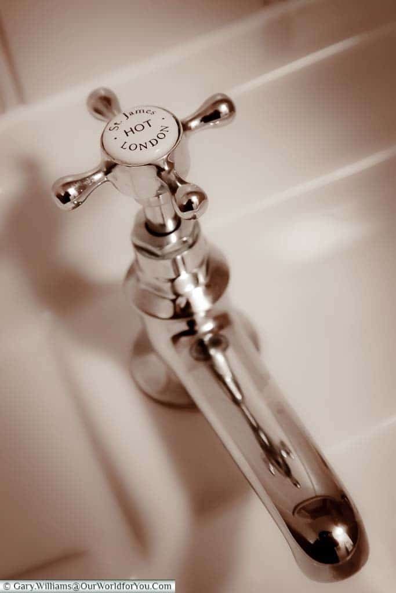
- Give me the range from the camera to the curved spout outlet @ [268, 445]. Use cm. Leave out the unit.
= 32.4
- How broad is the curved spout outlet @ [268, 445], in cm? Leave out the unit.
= 2.4
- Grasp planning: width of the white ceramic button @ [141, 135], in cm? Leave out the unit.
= 2.3
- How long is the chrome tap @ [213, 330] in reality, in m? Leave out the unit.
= 0.178
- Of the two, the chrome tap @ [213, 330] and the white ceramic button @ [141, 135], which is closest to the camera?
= white ceramic button
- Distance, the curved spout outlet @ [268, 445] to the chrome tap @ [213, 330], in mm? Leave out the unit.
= 48
